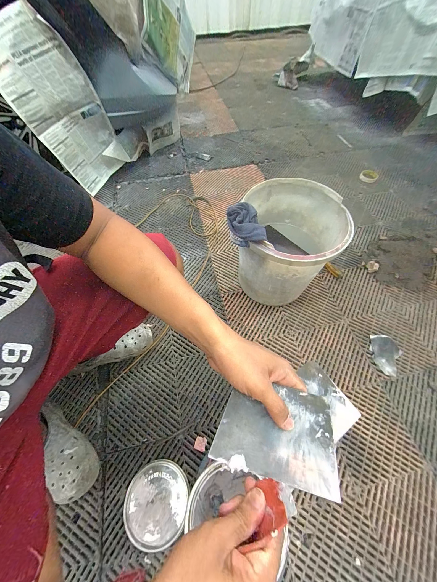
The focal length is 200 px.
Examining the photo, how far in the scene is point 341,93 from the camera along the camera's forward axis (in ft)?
4.85

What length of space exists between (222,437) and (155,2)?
1.47 metres

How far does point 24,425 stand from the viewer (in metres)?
0.31

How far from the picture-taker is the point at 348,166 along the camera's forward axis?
1194 millimetres

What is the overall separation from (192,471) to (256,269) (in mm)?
566

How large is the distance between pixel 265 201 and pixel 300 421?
60.1 centimetres

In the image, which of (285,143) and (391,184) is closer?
(391,184)

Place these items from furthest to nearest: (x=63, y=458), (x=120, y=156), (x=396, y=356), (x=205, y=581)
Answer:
(x=120, y=156) > (x=396, y=356) > (x=63, y=458) > (x=205, y=581)

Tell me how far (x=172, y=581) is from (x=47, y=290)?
410 mm

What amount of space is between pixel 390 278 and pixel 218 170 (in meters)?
1.01

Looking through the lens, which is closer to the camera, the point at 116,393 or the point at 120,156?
the point at 116,393

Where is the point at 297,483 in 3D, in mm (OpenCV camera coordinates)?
(88, 216, 226)

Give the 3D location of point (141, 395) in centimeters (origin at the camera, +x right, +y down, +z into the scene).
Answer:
(-23.3, 31.6, 61.0)

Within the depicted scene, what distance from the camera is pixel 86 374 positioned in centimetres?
63.5

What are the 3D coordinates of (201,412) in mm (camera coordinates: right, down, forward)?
(-49, 355, 587)

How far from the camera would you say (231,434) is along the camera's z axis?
0.821 feet

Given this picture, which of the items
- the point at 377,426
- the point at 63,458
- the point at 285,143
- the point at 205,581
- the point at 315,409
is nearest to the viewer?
the point at 205,581

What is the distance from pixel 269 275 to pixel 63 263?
47.8 cm

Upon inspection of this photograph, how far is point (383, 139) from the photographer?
1400mm

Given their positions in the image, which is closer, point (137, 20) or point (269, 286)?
point (269, 286)

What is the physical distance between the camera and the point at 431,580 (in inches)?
16.44

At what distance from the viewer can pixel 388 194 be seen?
103.3cm

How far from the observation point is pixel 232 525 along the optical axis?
192 mm
